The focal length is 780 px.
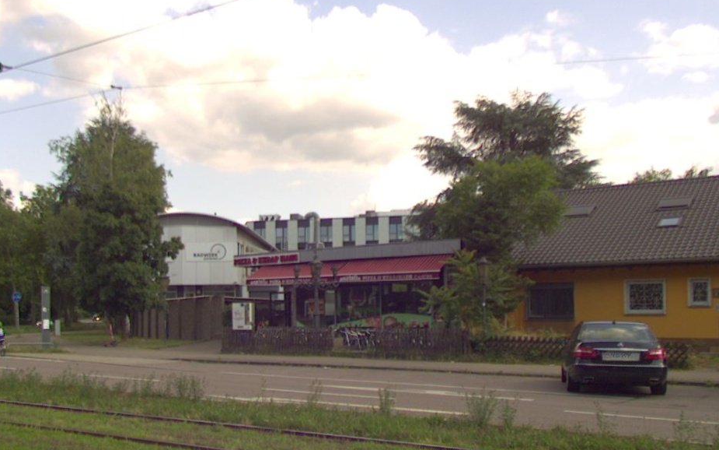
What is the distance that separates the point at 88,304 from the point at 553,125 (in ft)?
118

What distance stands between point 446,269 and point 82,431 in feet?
69.9

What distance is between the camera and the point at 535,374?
21407 mm

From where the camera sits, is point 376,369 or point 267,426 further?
point 376,369

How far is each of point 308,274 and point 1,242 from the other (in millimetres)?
38918

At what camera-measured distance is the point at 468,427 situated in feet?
31.5

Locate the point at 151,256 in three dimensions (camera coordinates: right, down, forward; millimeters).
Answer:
(-10463, 1514, 38358)

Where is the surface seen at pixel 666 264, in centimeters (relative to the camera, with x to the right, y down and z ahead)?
(1077, 140, 2861)

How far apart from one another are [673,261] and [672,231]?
316cm

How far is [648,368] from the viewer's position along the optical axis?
1494 cm

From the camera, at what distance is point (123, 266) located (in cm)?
3824

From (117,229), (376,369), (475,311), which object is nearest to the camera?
(376,369)

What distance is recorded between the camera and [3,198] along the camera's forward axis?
208 feet

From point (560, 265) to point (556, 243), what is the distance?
2891mm

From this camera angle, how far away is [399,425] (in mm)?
9613

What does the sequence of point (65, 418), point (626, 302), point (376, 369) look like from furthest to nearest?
point (626, 302)
point (376, 369)
point (65, 418)

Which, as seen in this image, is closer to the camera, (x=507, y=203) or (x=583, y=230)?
(x=507, y=203)

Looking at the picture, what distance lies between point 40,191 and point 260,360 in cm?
5531

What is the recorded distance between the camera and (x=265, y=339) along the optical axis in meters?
30.8

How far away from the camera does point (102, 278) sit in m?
36.2

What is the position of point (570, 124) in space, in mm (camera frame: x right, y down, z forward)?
(15102, -6979, 58861)

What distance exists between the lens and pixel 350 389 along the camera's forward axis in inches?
649

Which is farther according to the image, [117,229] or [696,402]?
[117,229]
